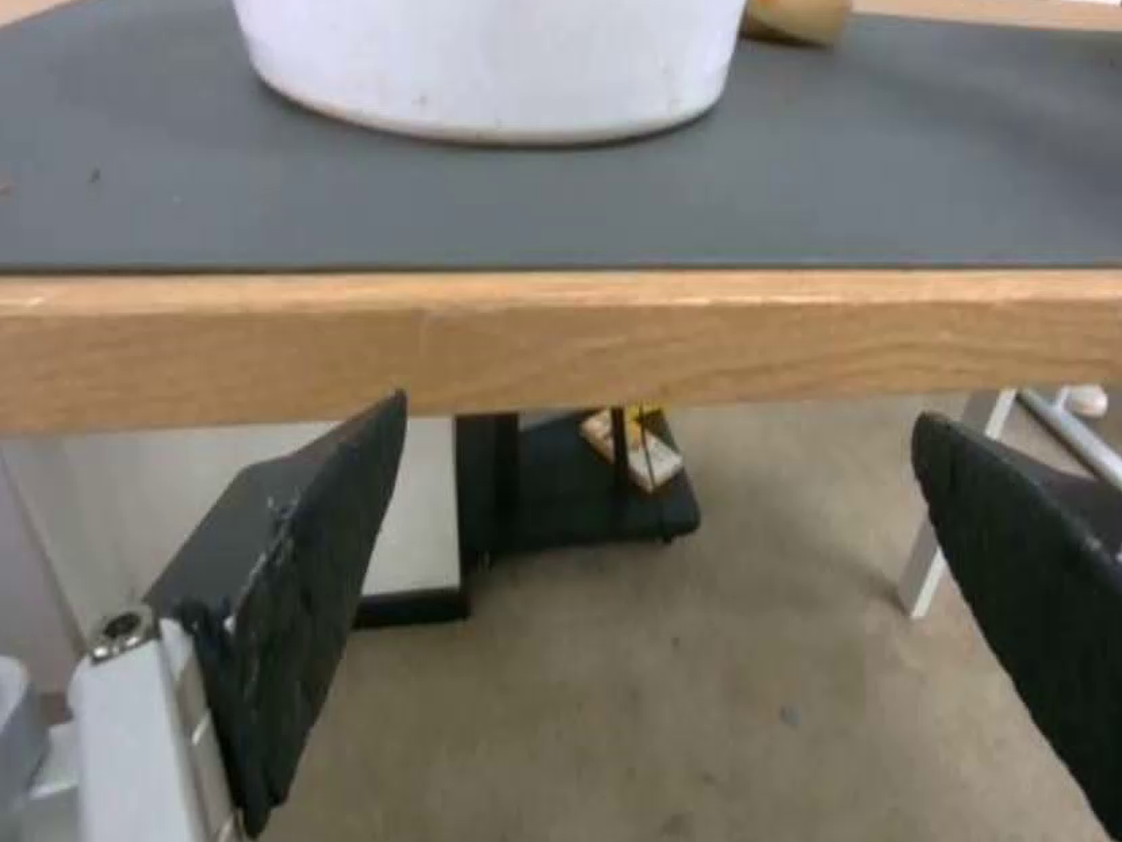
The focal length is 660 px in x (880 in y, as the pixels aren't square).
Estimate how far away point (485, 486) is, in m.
1.25
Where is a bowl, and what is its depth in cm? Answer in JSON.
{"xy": [500, 39], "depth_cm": 19.3}
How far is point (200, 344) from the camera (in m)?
0.15
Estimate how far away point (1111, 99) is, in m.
0.35
